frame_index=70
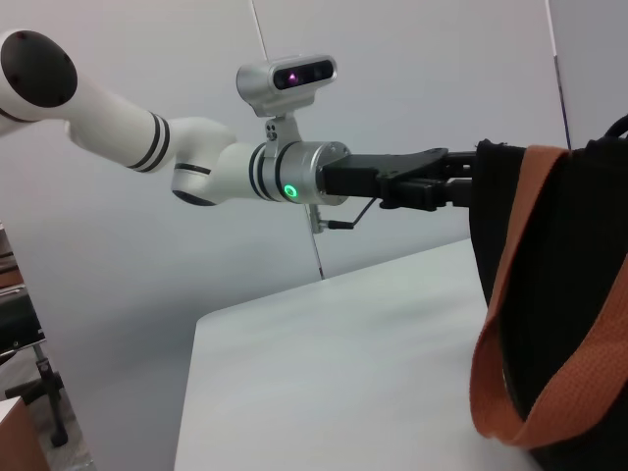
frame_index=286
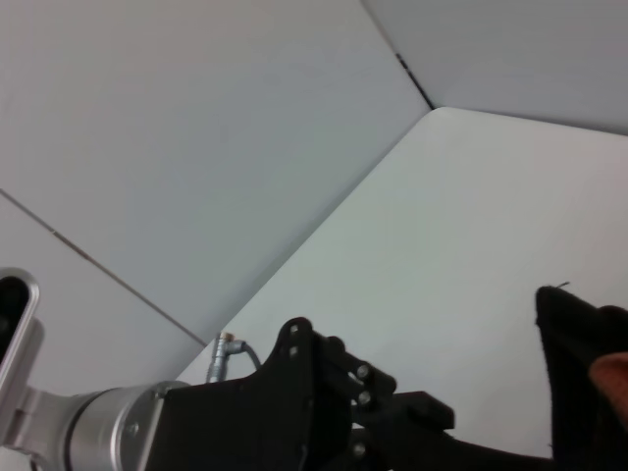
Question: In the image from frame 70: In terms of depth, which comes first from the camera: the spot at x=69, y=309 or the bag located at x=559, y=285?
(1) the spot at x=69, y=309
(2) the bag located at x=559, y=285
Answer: (2) the bag located at x=559, y=285

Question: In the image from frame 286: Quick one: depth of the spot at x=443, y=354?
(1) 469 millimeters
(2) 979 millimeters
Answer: (1) 469 millimeters

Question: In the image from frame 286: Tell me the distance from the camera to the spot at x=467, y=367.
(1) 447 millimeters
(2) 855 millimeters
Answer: (1) 447 millimeters

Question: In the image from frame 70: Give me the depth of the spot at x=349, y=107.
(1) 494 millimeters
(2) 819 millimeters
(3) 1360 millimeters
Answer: (2) 819 millimeters

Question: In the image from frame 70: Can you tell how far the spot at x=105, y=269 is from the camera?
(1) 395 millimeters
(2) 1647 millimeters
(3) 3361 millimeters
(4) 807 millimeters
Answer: (4) 807 millimeters

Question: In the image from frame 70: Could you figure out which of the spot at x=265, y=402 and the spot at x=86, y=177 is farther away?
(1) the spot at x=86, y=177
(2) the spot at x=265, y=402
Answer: (1) the spot at x=86, y=177

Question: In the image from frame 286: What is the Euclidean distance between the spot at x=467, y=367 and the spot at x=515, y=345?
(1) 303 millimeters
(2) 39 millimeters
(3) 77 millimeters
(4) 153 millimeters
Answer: (2) 39 millimeters

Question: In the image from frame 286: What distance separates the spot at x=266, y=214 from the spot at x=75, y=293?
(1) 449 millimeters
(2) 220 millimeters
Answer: (2) 220 millimeters

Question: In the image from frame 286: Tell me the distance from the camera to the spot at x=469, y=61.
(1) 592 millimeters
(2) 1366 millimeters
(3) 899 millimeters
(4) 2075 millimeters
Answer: (1) 592 millimeters

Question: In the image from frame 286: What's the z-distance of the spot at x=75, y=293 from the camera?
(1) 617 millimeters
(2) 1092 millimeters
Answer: (1) 617 millimeters

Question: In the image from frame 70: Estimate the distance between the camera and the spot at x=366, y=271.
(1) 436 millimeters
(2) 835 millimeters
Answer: (2) 835 millimeters

